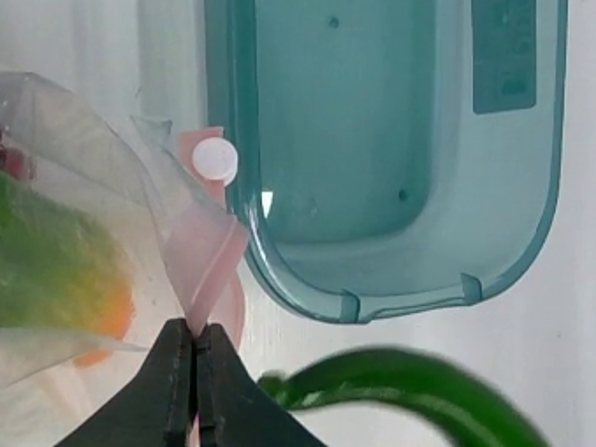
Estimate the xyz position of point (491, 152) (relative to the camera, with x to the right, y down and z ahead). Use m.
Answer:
(0.140, -0.052, 0.529)

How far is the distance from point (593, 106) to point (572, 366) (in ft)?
0.769

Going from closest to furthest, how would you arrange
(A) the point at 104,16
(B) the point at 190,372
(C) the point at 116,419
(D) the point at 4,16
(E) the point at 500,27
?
(C) the point at 116,419 → (B) the point at 190,372 → (D) the point at 4,16 → (A) the point at 104,16 → (E) the point at 500,27

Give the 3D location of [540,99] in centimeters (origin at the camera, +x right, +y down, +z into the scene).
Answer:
(16.8, -8.6, 50.9)

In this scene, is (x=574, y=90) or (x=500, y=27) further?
(x=574, y=90)

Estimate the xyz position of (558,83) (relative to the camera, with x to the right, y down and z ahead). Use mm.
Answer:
(178, -96, 503)

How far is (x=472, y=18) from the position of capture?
0.532 meters

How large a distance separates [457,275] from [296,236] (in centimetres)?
10.7

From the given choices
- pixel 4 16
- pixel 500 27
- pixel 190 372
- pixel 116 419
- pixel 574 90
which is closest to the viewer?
pixel 116 419

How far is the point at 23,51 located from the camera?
359 mm

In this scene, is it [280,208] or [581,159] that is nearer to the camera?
[280,208]

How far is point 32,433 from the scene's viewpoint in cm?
36.3

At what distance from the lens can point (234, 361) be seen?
0.387 feet

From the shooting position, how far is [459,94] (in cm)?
53.7

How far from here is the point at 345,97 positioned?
0.486 metres

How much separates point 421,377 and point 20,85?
24.7 cm

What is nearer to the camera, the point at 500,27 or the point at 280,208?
the point at 280,208

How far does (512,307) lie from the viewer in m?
0.602

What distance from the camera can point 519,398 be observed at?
2.020ft

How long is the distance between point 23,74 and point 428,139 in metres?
0.302

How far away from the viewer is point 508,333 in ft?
1.975

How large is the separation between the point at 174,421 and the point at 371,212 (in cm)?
42.3

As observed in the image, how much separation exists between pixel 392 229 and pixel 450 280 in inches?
3.28
